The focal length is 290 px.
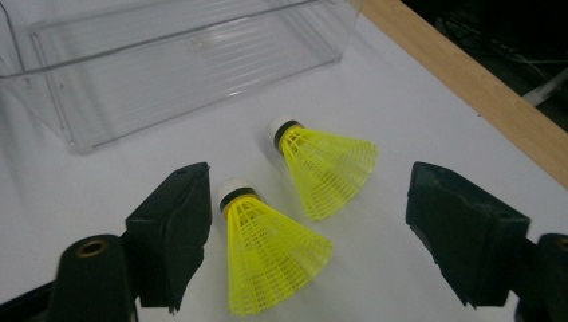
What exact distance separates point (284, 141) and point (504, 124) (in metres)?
0.251

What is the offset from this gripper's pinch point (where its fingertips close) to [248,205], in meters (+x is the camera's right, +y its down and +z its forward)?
(-0.030, 0.021, 0.066)

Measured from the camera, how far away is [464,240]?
0.072 meters

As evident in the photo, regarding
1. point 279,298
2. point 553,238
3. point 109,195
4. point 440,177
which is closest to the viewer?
point 553,238

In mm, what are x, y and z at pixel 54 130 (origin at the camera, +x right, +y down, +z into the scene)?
(-151, -20, 191)

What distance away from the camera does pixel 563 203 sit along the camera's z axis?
0.247m

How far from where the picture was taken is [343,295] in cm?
18.9

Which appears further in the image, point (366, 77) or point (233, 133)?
point (366, 77)

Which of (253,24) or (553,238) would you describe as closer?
(553,238)

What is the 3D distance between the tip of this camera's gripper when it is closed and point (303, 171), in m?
0.093

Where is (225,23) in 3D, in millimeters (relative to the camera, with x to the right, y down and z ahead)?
(-36, -86, 182)

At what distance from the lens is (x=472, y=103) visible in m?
0.314

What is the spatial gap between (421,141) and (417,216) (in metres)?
0.189

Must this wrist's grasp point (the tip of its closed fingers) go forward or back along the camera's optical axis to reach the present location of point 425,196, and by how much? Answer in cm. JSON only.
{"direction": "back", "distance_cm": 2.5}

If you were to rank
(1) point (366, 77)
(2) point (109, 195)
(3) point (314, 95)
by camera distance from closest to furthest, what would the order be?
(2) point (109, 195) → (3) point (314, 95) → (1) point (366, 77)

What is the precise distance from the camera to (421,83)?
293 millimetres

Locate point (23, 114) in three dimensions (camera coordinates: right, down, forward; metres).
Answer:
(-0.199, -0.035, 0.222)

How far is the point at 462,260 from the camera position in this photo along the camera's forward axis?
0.239 ft

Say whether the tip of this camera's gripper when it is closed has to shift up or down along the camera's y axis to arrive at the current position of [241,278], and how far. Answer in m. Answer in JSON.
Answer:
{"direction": "down", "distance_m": 0.063}

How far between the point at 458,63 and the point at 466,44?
1349mm

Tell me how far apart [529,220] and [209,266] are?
16.9cm

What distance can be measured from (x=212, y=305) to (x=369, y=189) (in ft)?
0.453

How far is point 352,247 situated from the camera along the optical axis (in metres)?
0.205

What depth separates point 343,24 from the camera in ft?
0.813

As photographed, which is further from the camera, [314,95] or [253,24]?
[314,95]

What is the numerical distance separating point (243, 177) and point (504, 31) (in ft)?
5.263

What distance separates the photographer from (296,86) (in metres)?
0.270
